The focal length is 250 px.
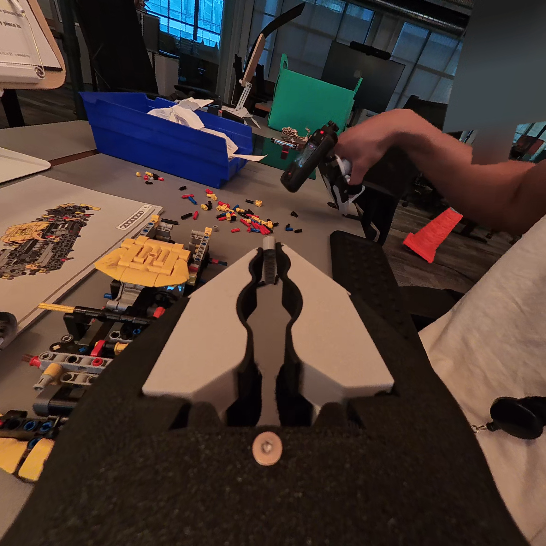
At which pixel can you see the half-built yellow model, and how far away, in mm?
(140,264), 208 mm

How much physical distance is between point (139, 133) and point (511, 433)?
0.663m

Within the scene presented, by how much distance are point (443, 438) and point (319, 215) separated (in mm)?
538

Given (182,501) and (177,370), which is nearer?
(182,501)

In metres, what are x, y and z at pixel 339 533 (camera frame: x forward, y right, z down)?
(0.040, 0.010, 0.041)

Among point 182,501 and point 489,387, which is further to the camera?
point 489,387

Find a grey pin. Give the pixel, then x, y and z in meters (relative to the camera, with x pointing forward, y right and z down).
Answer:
(269, 259), at (0.140, -0.002, -0.008)

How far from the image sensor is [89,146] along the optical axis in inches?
21.17

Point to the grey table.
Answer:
(305, 195)

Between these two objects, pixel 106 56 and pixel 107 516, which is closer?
pixel 107 516

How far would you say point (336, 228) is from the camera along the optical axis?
0.531 m

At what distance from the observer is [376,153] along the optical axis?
1.424ft

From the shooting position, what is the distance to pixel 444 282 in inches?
78.46

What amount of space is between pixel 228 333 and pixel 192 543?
0.152ft

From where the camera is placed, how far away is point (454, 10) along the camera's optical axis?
456.6 cm

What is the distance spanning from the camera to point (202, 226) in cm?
40.3

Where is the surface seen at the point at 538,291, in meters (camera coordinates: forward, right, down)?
(0.245, 0.256, 0.017)

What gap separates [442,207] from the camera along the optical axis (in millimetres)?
3652

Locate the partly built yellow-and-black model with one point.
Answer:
[124, 299]

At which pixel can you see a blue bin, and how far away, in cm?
(154, 139), 48.8 cm

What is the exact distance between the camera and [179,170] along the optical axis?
0.522 m

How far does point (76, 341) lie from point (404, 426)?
23.9 centimetres
